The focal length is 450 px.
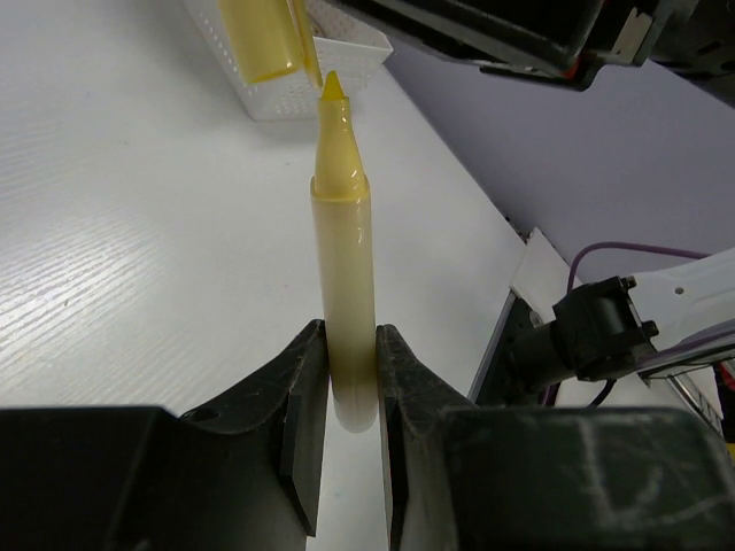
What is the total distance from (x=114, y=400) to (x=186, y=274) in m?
0.093

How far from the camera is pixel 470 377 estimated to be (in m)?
0.451

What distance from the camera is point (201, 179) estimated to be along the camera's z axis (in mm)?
346

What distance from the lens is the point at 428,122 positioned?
66.2 cm

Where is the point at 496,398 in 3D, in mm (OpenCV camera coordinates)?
(127, 118, 453)

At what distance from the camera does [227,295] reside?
31.7cm

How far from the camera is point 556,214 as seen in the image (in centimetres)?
69.7

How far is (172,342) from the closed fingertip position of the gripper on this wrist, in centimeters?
17.4

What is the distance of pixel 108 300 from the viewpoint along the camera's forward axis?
26.4 centimetres

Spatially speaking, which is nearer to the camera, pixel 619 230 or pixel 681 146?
pixel 681 146

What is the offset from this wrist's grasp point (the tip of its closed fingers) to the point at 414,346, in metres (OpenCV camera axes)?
(0.046, 0.043, 0.269)

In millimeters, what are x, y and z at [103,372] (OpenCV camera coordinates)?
(-147, 50, 245)

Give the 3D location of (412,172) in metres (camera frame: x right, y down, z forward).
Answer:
(0.052, -0.136, 0.562)

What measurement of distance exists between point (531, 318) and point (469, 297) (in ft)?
0.370

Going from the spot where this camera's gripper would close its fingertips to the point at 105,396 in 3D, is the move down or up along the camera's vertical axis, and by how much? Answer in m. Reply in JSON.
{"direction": "down", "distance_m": 0.046}

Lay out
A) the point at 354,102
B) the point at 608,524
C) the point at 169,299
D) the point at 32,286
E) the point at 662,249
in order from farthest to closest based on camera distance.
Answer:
the point at 662,249, the point at 354,102, the point at 169,299, the point at 32,286, the point at 608,524

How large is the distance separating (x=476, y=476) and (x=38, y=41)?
0.409 meters

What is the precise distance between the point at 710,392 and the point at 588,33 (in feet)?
3.743

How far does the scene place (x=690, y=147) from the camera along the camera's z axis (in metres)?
0.575

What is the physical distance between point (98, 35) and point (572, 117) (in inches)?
22.30

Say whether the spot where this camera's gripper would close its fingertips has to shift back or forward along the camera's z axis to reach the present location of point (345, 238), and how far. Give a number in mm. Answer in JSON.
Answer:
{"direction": "back", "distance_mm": 40}

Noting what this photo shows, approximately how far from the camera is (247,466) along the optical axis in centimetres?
5.0

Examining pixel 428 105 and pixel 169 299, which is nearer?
pixel 169 299

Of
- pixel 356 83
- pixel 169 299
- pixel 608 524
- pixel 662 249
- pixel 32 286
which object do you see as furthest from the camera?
pixel 662 249

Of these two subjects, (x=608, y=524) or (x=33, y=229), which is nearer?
(x=608, y=524)

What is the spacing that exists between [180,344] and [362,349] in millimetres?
193

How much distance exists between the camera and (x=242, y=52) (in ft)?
0.320
